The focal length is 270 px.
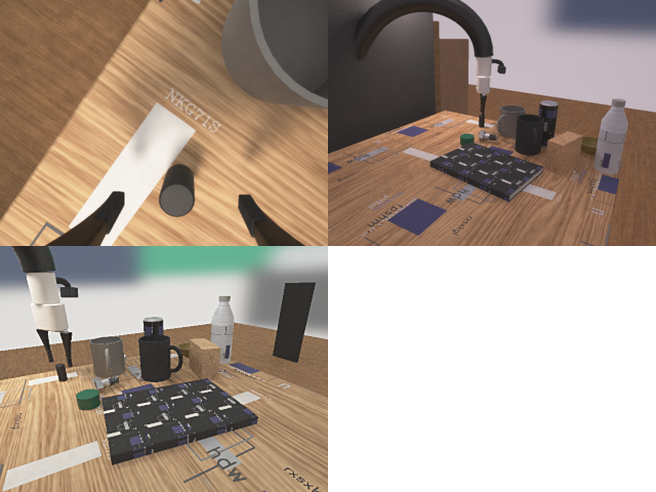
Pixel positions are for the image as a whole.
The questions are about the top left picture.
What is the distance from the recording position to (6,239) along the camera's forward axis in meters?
0.211

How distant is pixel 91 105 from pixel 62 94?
0.969 m

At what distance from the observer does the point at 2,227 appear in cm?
21.0

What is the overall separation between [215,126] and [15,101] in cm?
111.6

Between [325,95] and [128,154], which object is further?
[128,154]

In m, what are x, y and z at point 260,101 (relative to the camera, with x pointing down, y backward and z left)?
(-0.015, -0.183, -0.067)

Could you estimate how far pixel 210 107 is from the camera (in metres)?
0.187

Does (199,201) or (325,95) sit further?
(199,201)

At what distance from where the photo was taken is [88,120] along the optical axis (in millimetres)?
196

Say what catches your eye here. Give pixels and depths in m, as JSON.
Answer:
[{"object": "cylinder", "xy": [177, 191], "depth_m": 0.152}]

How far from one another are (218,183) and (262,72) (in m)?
0.103

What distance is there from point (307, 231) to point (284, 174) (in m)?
0.046

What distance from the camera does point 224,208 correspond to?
0.193 metres

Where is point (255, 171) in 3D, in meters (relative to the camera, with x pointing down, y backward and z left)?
(0.034, -0.188, -0.065)

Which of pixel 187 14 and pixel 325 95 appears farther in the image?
pixel 187 14

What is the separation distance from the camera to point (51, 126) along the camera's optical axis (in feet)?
3.660

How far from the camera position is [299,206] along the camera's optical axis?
7.40 inches

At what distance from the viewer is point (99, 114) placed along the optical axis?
0.195 meters
